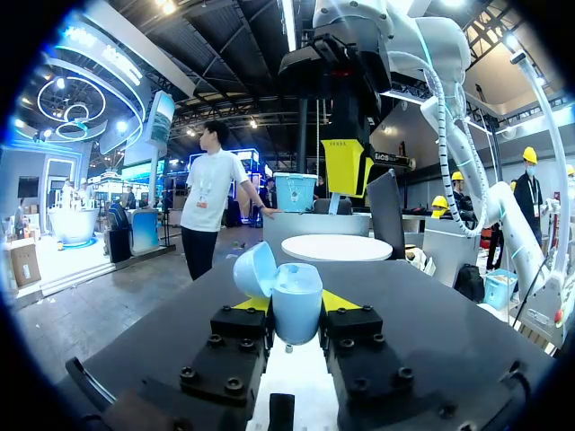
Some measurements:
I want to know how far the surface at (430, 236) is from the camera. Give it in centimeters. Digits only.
173.9

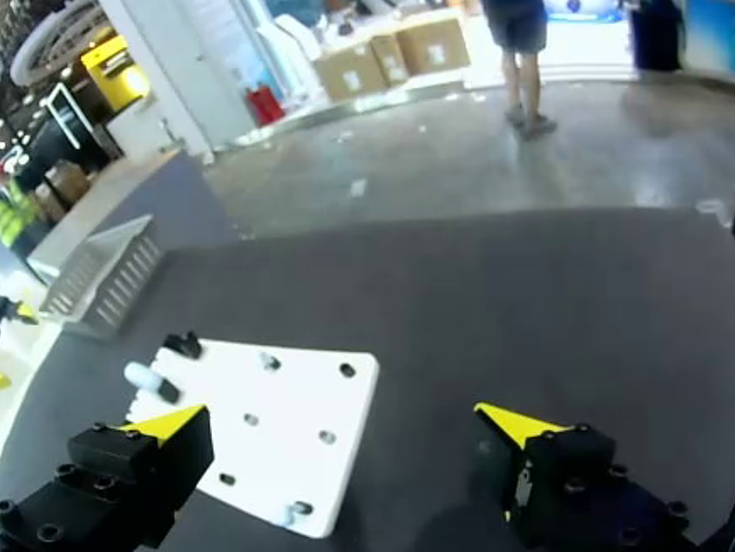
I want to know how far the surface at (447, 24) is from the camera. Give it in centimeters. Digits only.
242.5

